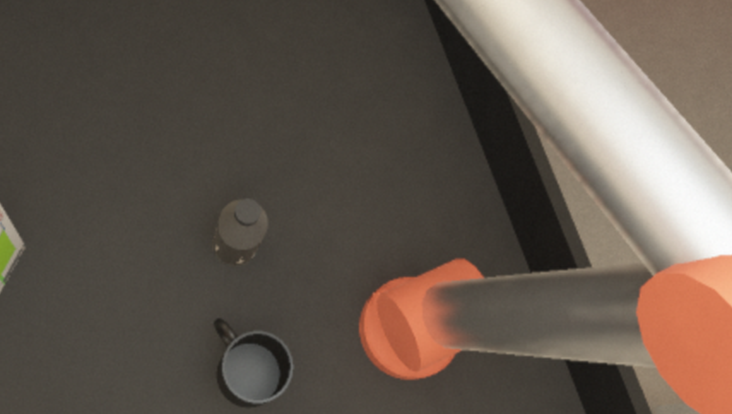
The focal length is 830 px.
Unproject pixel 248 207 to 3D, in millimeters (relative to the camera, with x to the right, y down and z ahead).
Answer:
(-137, 1, 957)

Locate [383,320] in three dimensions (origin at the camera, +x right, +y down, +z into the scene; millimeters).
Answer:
(22, 141, 1027)

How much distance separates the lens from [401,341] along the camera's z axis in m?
0.998

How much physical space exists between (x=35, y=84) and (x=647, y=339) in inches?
34.62

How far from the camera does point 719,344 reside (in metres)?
0.494

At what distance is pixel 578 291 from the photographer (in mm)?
664

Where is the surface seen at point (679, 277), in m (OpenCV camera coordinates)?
(0.185, 0.042, 0.503)

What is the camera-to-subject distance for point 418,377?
3.569ft

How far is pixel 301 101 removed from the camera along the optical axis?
1.196 metres

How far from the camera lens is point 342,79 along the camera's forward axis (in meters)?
1.222

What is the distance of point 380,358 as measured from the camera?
1.080 meters

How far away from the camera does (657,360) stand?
55.3 centimetres

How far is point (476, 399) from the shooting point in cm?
113.1
